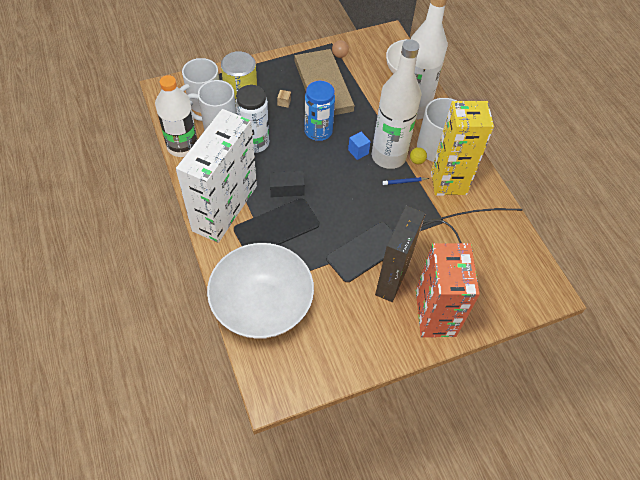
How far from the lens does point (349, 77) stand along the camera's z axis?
148.8 centimetres

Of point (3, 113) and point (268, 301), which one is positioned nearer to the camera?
point (268, 301)

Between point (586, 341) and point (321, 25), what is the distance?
1631 mm

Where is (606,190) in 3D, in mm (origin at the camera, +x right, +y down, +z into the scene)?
(1024, -177, 2268)

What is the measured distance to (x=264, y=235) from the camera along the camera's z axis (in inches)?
48.90

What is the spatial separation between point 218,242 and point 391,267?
356mm

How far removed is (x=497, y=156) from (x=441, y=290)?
1.455m

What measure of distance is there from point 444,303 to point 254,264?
0.367m

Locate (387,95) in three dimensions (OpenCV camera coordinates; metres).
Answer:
(0.127, -0.272, 1.194)

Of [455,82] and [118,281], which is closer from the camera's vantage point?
[118,281]

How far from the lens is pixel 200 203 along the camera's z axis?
114.1cm

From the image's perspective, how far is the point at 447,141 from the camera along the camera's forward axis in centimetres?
120.8

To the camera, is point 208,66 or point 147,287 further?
point 147,287

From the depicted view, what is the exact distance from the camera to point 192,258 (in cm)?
206.4

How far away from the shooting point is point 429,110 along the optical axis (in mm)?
1336

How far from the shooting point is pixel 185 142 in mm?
1317

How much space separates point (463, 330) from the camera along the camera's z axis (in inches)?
45.76
